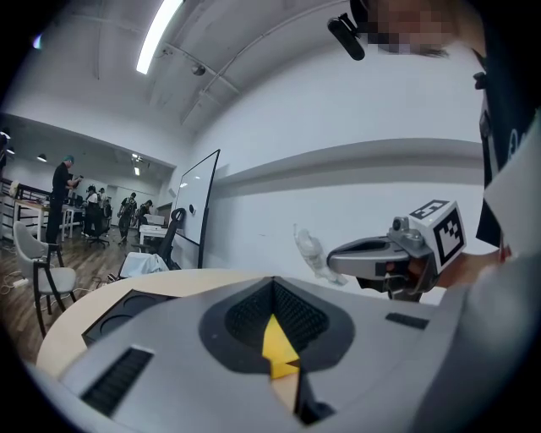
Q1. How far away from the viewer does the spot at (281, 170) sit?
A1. 915 millimeters

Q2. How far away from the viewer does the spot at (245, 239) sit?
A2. 1072 millimeters

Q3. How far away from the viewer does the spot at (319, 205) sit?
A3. 733 millimeters

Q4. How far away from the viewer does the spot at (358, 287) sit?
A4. 517 millimeters

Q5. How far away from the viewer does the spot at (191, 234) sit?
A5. 1113 millimeters

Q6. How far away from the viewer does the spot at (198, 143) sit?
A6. 2124 millimeters

